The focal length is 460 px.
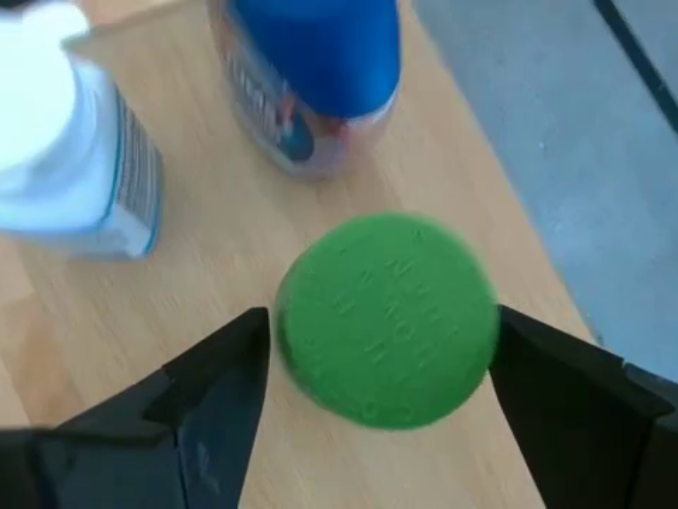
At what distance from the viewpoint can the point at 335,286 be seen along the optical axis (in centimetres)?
8.8

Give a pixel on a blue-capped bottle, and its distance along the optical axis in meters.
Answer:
(304, 78), 0.121 meters

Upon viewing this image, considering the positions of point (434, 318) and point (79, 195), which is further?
point (79, 195)

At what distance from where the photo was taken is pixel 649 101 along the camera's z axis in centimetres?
130.9

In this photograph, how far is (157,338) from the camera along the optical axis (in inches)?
6.81

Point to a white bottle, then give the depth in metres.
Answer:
(43, 127), 0.099 metres

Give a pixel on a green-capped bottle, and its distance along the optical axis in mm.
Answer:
[384, 340], 87 mm

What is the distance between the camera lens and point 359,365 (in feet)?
0.283

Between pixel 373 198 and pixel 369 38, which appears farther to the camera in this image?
pixel 373 198

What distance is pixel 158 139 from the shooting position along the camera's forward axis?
18.7cm

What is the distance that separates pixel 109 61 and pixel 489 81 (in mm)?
1245

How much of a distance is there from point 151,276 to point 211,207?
36mm

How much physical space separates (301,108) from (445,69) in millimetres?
110

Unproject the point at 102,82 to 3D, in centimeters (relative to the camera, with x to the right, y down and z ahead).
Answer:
(-6.3, -4.6, 12.0)

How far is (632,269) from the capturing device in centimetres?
119.4

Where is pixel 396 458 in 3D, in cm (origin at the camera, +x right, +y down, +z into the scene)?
(2.2, 7.9, 17.8)

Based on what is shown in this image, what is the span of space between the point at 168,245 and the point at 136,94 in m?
0.066

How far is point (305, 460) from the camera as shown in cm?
17.2

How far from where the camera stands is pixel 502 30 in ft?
4.247

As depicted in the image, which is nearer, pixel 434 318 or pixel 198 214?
pixel 434 318
